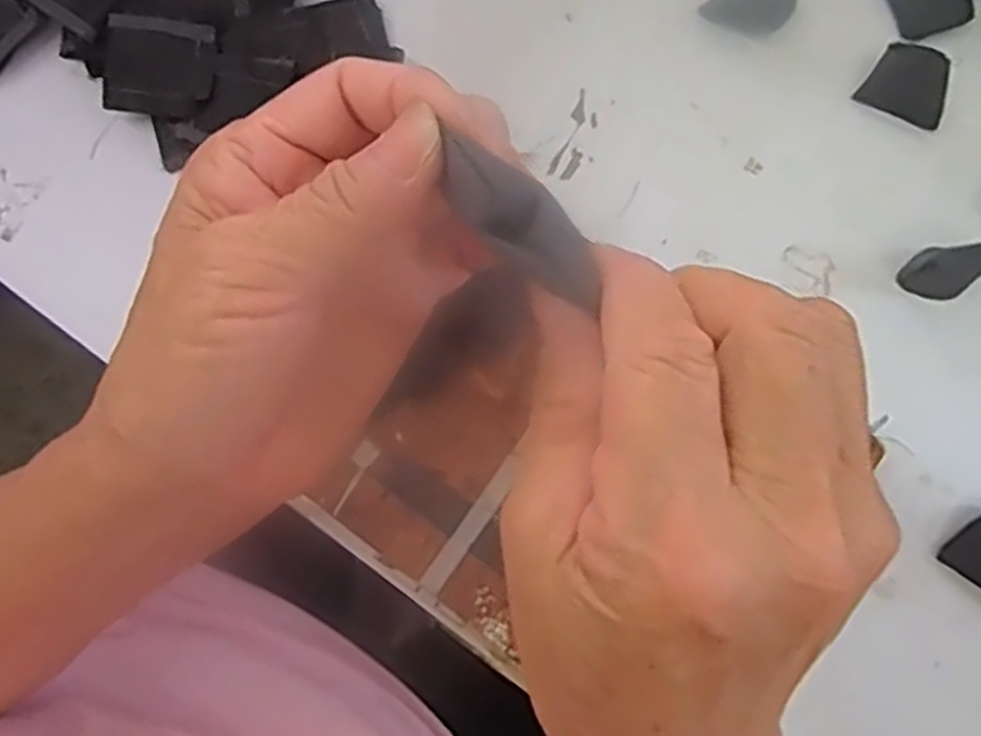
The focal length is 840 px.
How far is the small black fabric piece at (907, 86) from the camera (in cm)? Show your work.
Endpoints: (854, 91), (938, 126)
Actual size ≈ 4.7 cm
Apparent size = √((938 - 854)² + (126 - 91)²) = 91 px
Depth = focal length × actual size / apparent size = 840 × 4.7 / 91 = 43.4 cm
